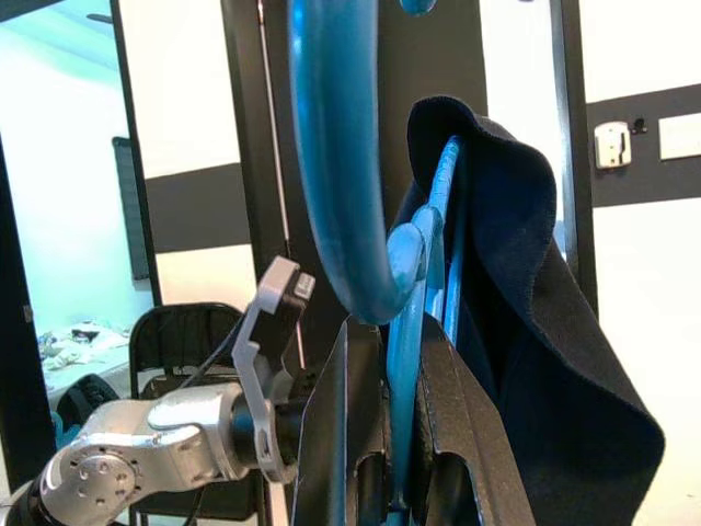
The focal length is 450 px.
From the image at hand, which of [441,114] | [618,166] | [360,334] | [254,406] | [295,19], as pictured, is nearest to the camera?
[295,19]

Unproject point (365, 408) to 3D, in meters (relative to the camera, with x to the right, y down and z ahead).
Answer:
(0.002, 0.024, 0.069)

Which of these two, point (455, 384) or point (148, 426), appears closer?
point (455, 384)

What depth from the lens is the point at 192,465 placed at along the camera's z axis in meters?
0.265

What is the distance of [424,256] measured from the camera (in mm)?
80

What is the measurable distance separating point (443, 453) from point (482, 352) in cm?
8.2

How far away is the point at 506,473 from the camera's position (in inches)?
2.45

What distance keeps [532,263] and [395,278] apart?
0.246ft

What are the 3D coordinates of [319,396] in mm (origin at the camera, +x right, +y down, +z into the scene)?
(-5, 23, 72)

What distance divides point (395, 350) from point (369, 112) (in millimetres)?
39

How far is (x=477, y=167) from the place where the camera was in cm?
13.6

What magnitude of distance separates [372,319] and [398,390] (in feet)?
0.051

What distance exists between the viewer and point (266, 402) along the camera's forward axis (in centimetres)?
25.5

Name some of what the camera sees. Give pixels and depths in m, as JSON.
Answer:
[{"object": "blue hook", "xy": [335, 164], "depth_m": 0.056}]

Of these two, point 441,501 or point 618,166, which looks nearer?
point 441,501

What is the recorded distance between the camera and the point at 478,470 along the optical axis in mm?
61

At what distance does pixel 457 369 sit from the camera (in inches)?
2.96

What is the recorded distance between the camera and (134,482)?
27.4 centimetres
